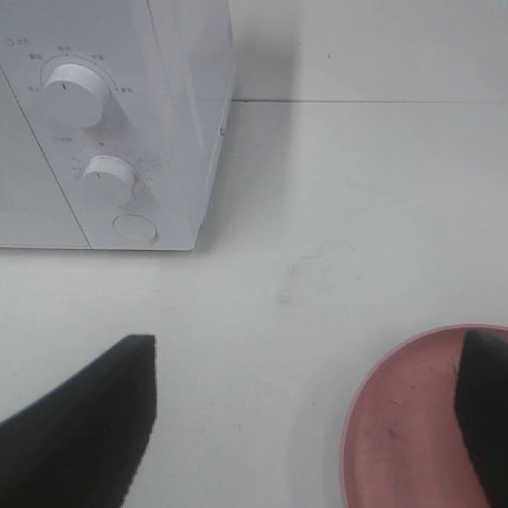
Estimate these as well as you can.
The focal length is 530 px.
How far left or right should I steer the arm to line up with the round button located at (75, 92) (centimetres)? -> 13.7 to the left
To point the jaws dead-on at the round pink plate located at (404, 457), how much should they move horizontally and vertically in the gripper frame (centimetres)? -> 7.0 to the right and 19.9 down
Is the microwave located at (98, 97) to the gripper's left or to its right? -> left
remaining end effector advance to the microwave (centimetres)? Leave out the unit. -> 24.3
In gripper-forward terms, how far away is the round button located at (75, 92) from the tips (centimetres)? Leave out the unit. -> 23.9
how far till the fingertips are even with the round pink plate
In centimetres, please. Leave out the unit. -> 18.0
